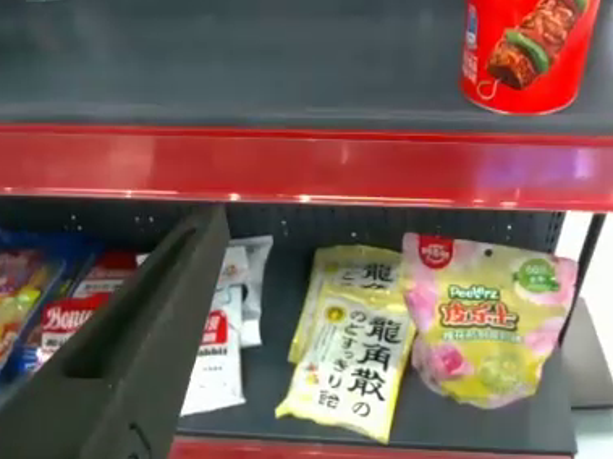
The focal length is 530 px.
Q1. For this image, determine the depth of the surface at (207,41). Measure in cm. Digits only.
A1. 37

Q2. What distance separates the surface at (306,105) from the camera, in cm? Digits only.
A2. 29

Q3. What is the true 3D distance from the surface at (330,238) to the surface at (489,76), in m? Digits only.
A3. 0.55

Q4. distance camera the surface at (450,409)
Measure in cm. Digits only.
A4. 60

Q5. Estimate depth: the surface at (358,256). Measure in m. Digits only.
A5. 0.76

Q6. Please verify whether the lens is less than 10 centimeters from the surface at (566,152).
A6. no

